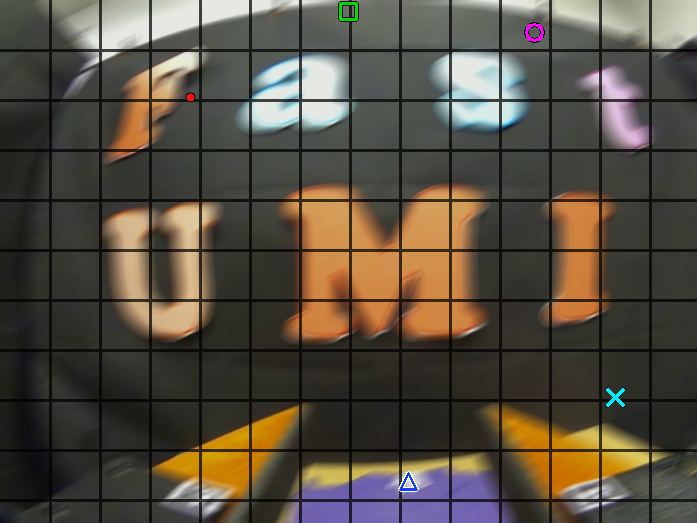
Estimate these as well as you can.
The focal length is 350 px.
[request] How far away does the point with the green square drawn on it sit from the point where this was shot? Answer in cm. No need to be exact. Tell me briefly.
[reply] I'd say 66 cm.
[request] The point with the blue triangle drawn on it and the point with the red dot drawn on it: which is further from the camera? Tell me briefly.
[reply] Farther: the point with the red dot drawn on it
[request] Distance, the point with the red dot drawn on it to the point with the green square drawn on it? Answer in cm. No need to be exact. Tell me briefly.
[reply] They're about 46 cm apart.
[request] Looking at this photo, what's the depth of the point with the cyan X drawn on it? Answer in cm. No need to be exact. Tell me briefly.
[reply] Approximately 61 cm.
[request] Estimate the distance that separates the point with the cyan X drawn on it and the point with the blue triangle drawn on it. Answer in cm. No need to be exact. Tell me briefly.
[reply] Just about 58 cm.
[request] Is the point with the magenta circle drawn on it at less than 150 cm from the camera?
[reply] Yes
